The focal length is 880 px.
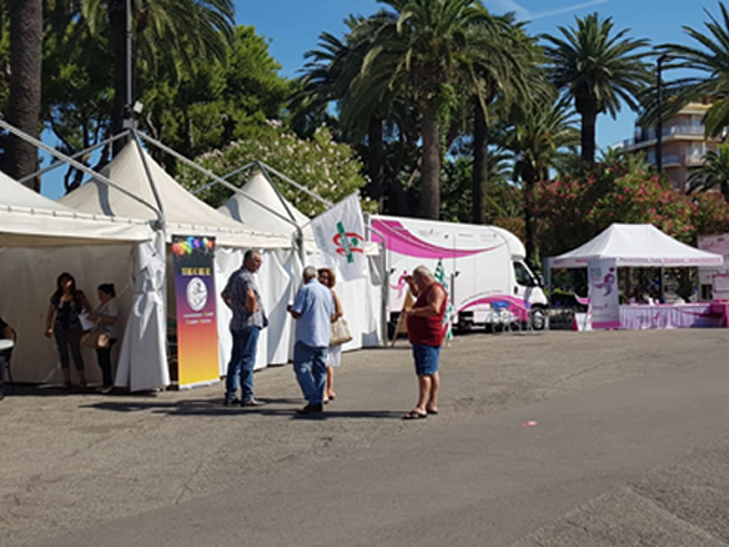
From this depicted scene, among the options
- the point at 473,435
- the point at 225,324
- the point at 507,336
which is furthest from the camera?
the point at 507,336

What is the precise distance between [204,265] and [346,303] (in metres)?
5.24

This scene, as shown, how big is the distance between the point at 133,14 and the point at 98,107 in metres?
15.7

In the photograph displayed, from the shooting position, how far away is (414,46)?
86.8ft

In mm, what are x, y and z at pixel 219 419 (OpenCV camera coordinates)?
(-1602, 1611, 9803)

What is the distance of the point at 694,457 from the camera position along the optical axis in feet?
23.9

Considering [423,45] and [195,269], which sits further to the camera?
[423,45]

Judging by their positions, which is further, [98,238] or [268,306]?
[268,306]

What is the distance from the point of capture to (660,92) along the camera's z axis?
32.3 meters

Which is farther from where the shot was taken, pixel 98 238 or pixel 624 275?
pixel 624 275

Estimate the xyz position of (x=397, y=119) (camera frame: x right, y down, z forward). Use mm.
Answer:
(1498, -7104, 40537)

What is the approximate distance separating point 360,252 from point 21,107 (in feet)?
23.5

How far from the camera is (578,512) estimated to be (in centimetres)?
568

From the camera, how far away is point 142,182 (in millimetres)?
13499

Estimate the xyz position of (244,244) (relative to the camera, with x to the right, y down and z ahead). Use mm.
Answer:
(-1871, -451, 13850)

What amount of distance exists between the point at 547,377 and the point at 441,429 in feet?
15.4

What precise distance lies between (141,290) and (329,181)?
16962mm

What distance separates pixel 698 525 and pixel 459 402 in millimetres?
5436

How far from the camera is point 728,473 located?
6688 millimetres

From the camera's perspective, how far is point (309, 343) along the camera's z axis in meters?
9.74

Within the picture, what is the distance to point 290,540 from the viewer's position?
5228mm

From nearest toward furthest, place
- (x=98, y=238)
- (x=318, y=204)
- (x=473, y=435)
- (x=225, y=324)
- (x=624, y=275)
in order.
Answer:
(x=473, y=435) < (x=98, y=238) < (x=225, y=324) < (x=318, y=204) < (x=624, y=275)

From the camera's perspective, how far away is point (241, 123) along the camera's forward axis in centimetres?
4075
